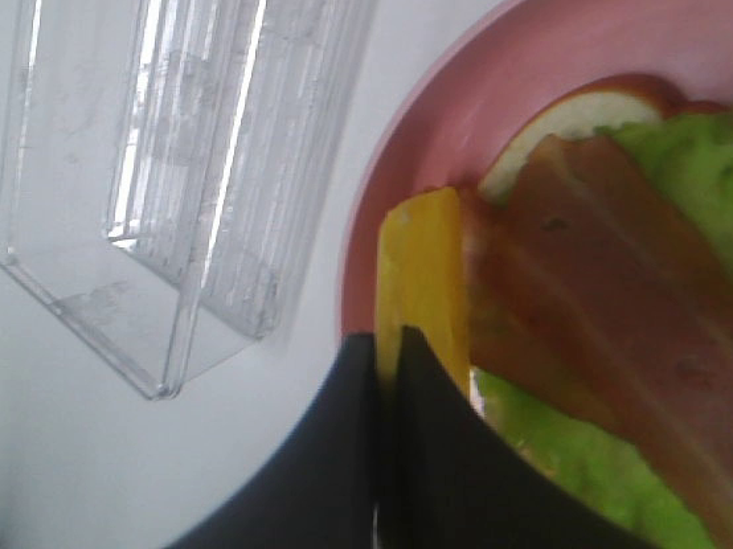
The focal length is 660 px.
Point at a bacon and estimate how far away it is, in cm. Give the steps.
Position in the image: (596, 263)
Opposite edges: (604, 402), (731, 284)
Apparent span = sqrt((731 - 604)**2 + (402 - 284)**2) = 173 px
Real span ~ 4.2 cm
Depth = focal length * real span / apparent span = 660 * 4.2 / 173 = 16.0 cm
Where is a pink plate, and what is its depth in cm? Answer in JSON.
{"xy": [686, 3], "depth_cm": 16.2}
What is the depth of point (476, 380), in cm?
19.0
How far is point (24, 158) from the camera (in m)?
0.301
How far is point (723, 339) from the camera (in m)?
0.149
